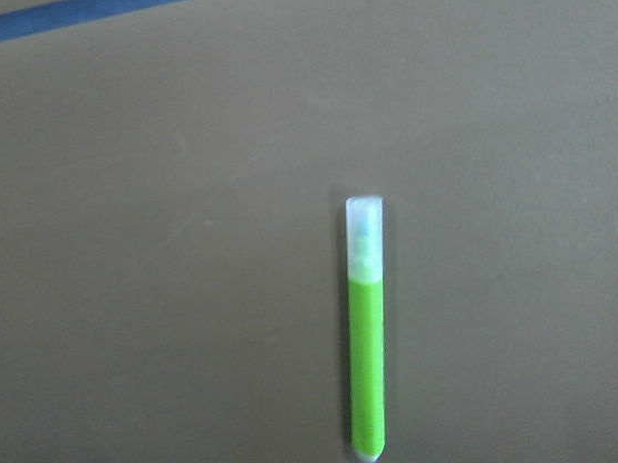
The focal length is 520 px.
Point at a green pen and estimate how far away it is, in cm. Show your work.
Position in the image: (368, 340)
Opposite edges: (349, 329), (384, 328)
Span in pixels = √((384 - 349)² + (329 - 328)²) = 35 px
Physical span ≈ 1.7 cm
Depth = focal length · physical span / span in pixels = 520 · 1.7 / 35 = 25.3 cm
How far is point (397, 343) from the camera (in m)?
0.25
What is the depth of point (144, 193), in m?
0.23
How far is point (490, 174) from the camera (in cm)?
23.2
